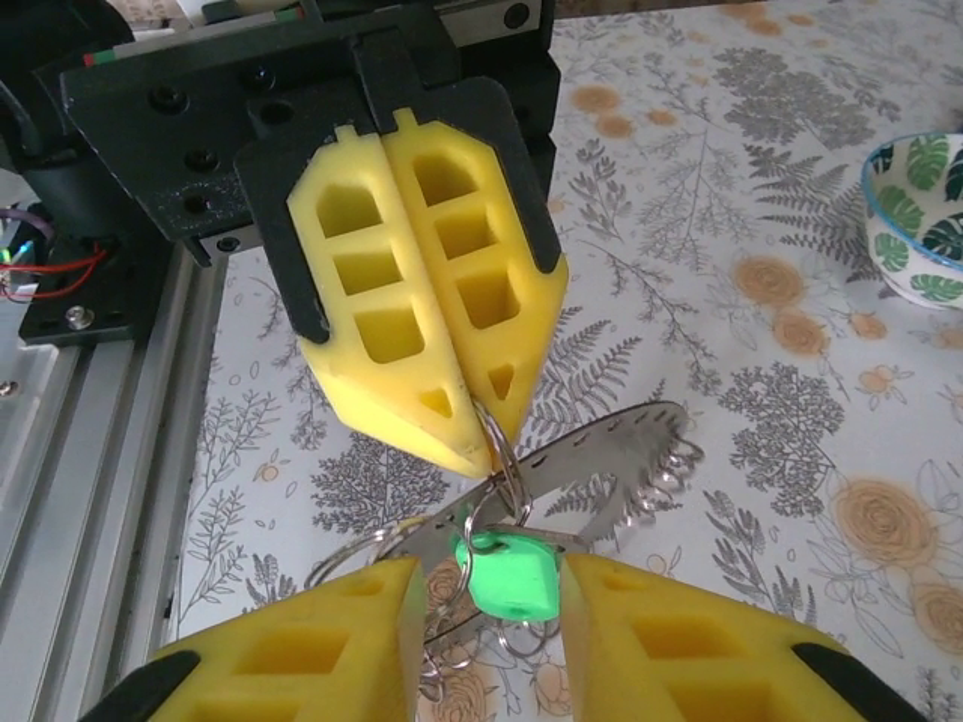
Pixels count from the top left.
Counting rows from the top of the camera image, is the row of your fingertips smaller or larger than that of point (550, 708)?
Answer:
smaller
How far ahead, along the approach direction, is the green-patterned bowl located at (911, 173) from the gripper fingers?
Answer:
approximately 28.5 centimetres
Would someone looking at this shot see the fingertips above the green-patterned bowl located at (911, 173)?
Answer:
no
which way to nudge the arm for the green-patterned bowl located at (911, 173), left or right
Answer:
right
